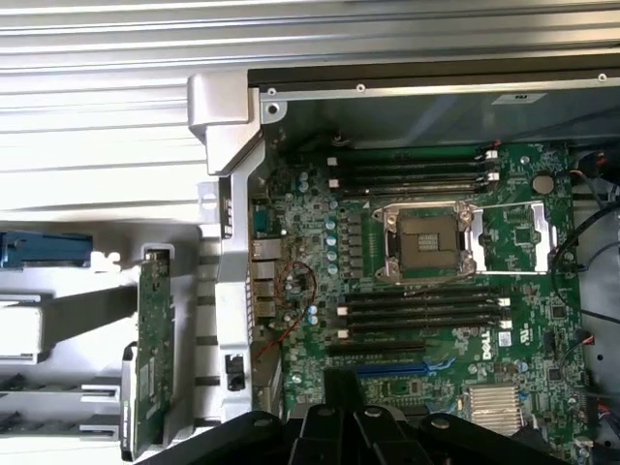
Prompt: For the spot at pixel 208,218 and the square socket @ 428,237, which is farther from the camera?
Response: square socket @ 428,237

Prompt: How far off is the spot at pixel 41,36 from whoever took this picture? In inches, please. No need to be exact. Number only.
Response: 15

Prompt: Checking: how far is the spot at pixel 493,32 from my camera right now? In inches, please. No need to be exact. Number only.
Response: 15

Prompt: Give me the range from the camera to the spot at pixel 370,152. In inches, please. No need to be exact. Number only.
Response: 14

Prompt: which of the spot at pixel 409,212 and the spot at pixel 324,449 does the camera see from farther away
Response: spot at pixel 409,212

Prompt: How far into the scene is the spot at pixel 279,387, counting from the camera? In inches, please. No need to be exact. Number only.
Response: 13

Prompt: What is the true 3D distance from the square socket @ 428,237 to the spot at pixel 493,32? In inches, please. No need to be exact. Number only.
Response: 9

